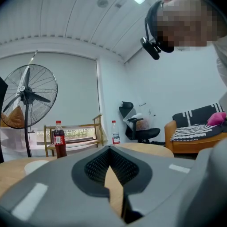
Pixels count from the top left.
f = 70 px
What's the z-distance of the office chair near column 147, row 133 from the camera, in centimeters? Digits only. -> 89.4
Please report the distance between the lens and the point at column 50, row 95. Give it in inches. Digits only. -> 20.4
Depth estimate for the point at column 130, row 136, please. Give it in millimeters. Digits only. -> 1160
